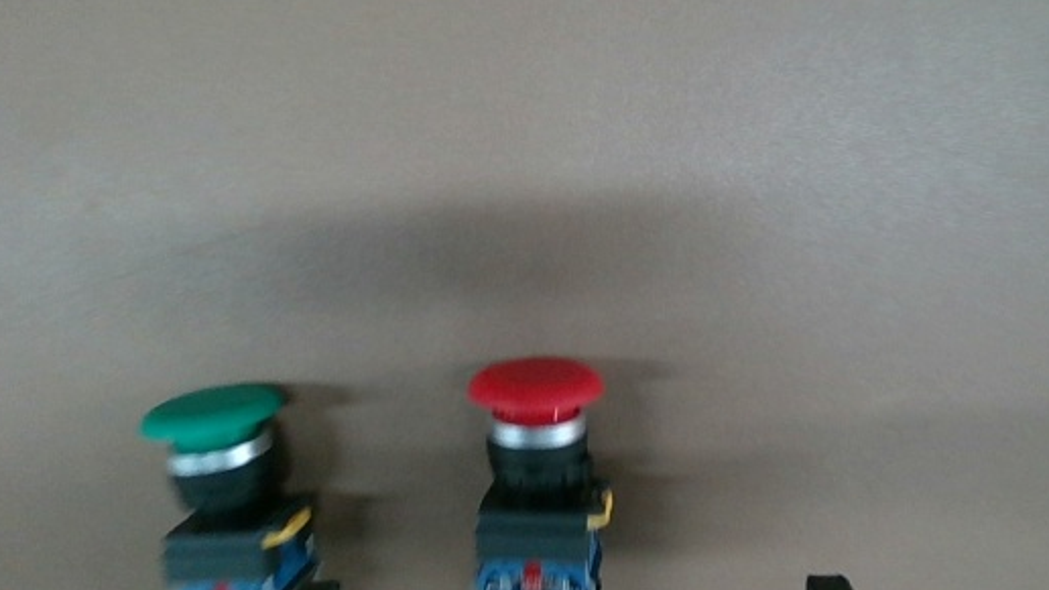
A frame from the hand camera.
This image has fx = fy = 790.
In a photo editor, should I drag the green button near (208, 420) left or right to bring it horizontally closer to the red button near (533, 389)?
right
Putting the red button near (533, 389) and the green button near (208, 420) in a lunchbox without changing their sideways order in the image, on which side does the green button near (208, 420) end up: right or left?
left
